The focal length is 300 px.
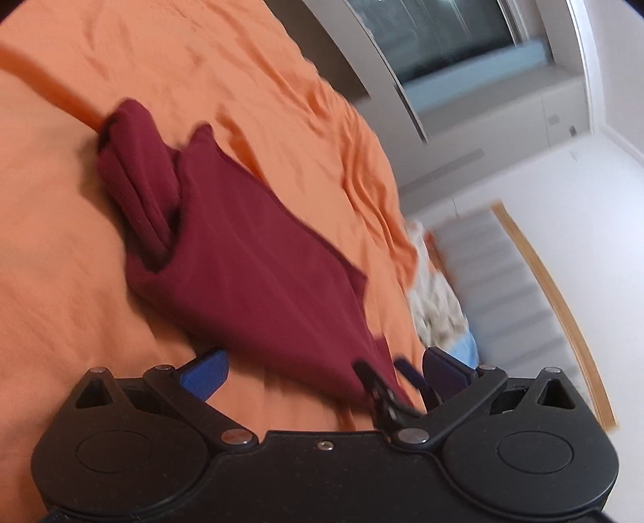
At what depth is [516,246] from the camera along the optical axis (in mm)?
1429

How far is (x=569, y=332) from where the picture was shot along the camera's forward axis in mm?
1031

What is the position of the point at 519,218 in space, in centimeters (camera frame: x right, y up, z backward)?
(131.1, 39.6, -171.0)

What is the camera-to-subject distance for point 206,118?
0.332m

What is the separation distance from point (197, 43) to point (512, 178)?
2.313m

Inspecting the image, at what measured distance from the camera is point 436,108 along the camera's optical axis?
2.013 m

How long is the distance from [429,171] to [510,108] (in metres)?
0.821

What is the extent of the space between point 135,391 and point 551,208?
2254mm

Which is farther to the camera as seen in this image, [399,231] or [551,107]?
[551,107]

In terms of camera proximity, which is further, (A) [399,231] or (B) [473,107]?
(B) [473,107]

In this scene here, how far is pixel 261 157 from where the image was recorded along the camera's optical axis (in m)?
0.399

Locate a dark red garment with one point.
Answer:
(249, 257)

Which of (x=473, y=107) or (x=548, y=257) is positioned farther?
(x=473, y=107)

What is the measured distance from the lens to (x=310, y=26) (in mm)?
1295

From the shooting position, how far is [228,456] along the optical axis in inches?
2.07

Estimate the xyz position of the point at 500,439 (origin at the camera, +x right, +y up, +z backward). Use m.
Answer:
(0.039, -0.037, -0.052)

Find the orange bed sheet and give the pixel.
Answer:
[60, 282]

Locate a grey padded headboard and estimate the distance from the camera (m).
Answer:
(519,290), 1.266 m

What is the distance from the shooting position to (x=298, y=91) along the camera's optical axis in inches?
29.21

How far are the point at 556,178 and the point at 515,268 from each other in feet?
3.522
